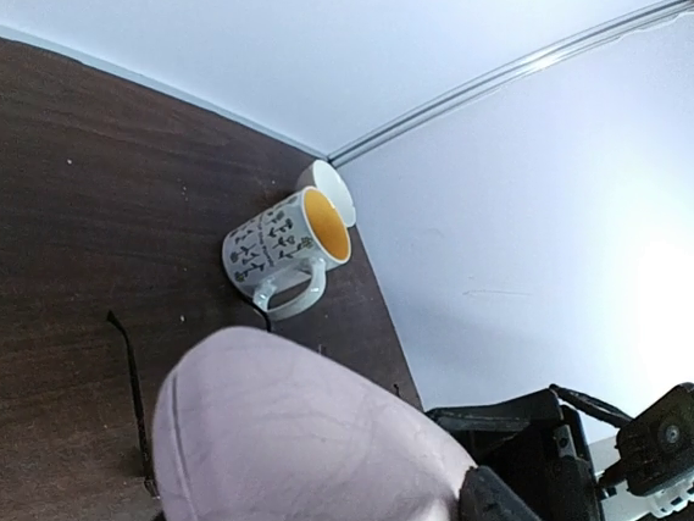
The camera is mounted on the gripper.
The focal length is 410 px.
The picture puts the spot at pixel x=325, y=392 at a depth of 10 cm.
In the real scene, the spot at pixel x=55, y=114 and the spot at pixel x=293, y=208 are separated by 25 cm, point to point.
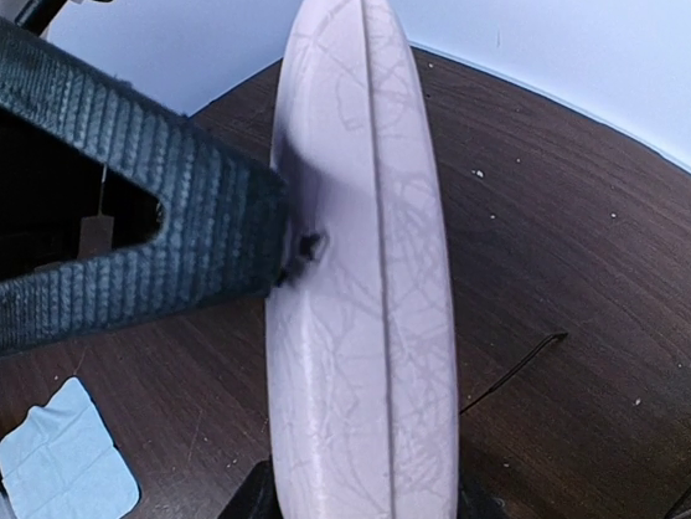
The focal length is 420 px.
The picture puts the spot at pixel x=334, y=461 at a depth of 6 cm.
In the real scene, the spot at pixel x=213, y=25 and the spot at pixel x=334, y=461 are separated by 62 cm, point to point.
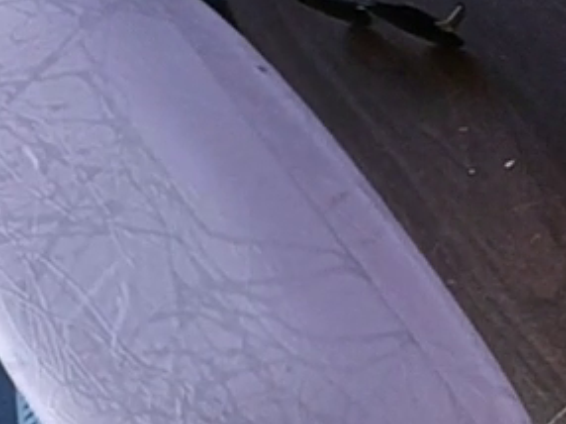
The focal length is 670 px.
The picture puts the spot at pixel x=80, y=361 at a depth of 10 cm.
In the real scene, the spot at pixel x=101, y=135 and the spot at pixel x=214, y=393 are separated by 5 cm, point to point.
